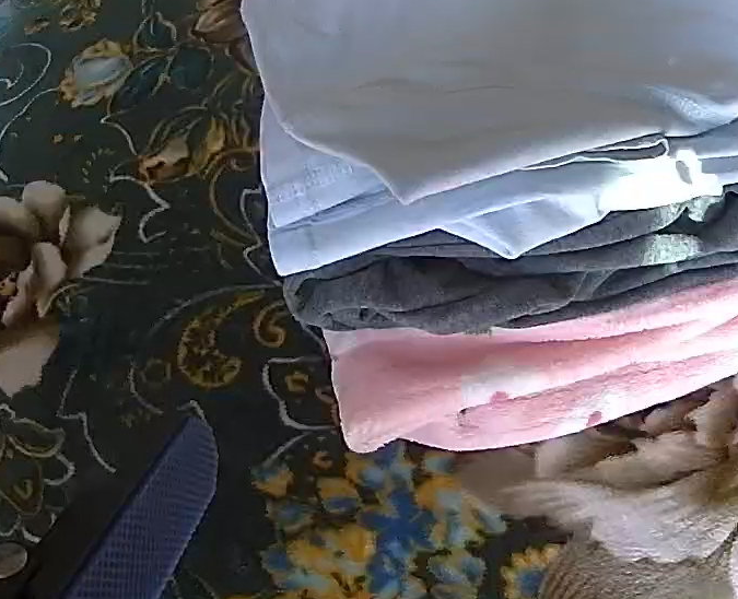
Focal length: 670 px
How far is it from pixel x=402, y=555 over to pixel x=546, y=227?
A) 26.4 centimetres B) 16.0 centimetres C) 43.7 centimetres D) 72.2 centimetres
B)
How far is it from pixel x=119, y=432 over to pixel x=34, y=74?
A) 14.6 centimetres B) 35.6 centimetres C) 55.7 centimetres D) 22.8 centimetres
B)
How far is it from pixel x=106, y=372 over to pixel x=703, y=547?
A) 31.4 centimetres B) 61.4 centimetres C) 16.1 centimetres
A)
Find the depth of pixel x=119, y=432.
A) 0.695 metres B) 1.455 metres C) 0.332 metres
C)
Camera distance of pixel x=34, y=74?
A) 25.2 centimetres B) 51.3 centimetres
B)
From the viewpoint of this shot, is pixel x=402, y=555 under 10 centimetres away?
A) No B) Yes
A)
